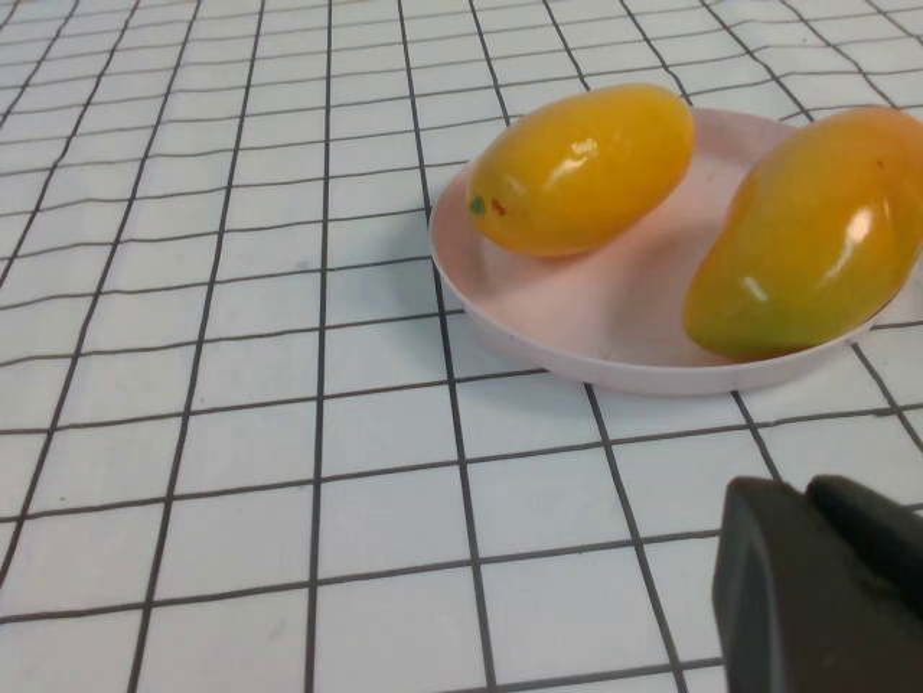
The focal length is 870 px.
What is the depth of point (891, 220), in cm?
27.8
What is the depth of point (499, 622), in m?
0.243
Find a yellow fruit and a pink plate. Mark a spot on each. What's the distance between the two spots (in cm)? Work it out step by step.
Yellow fruit: pixel (597, 158), depth: about 32.0 cm
Pink plate: pixel (594, 316), depth: about 33.5 cm
Difference in the image plane: about 5.8 cm
Depth difference = 33.5 - 32.0 = 1.5 cm
Distance = sqrt(difference in the image plane^2 + depth difference^2) = sqrt(5.8^2 + 1.5^2) = 6.0 cm
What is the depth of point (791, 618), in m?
0.077
